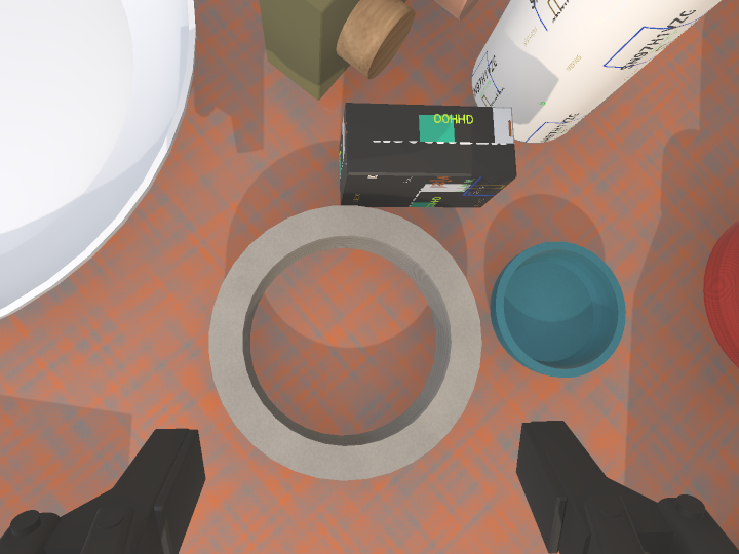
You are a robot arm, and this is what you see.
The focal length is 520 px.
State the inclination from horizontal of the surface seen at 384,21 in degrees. 10°
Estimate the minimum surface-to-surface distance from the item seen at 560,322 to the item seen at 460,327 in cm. 0.9 cm
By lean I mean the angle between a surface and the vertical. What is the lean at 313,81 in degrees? 0°
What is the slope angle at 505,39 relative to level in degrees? 90°
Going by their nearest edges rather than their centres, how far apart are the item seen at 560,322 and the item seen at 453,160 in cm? 2.5 cm
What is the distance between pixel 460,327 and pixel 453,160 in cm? 6.1 cm
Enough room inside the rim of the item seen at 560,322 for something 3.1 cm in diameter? Yep
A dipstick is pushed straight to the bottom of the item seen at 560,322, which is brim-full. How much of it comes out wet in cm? 1.3 cm
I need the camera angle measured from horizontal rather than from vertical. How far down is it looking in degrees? 79°
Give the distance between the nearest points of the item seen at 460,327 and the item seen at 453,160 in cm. 0.6 cm
